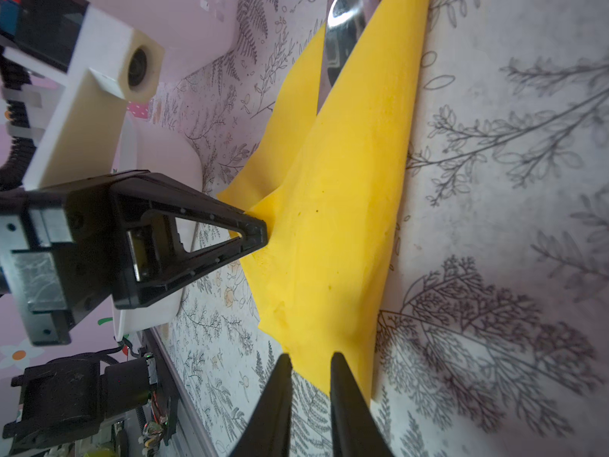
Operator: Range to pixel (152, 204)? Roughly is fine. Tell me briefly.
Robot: Relative to the camera, pixel (152, 204) sits at a depth of 136 mm.
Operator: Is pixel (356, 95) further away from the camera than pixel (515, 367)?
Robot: Yes
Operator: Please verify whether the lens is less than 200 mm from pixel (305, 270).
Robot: Yes
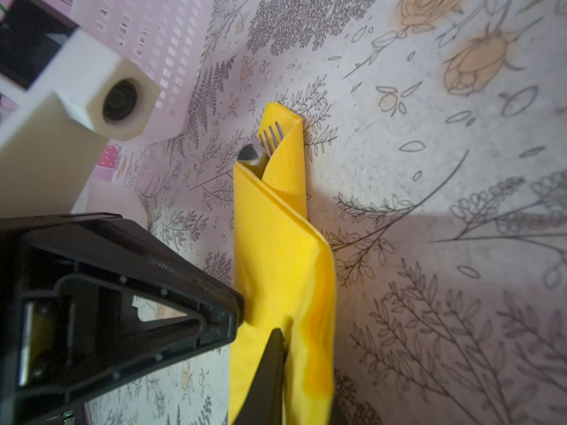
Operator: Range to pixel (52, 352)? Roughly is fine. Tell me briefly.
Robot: Relative to the camera, pixel (52, 352) sits at a depth of 94 mm.
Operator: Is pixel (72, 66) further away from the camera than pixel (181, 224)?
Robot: No
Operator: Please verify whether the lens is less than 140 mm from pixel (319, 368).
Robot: Yes
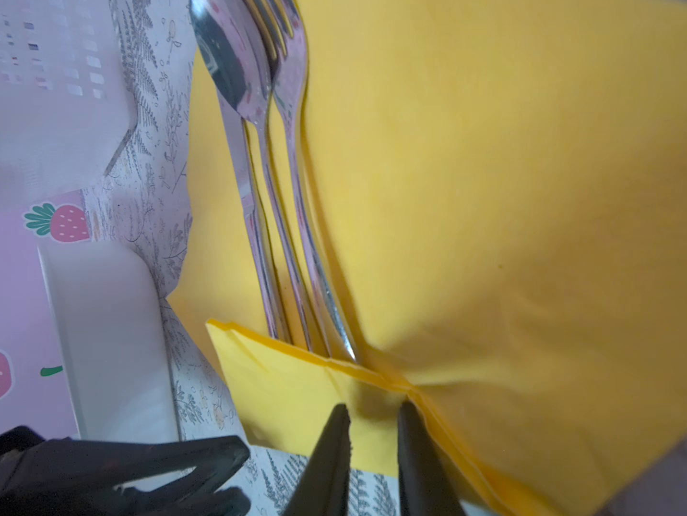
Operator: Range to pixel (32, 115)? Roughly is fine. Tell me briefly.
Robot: Relative to the camera, pixel (32, 115) sits at a depth of 210 mm.
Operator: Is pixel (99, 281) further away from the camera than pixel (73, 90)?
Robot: Yes
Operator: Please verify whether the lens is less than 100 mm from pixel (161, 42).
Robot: No
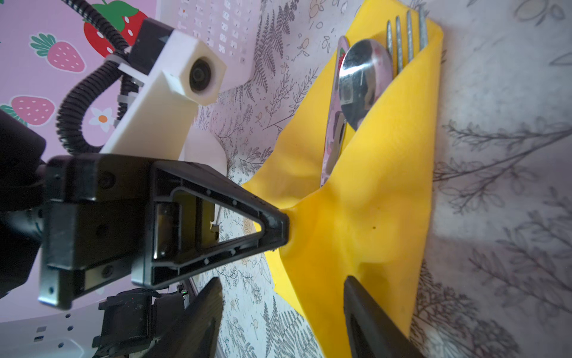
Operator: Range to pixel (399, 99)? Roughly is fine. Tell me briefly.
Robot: Relative to the camera, pixel (399, 99) sits at a depth of 91 mm.
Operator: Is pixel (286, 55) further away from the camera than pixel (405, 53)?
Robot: Yes
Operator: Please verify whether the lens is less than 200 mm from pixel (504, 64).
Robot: Yes
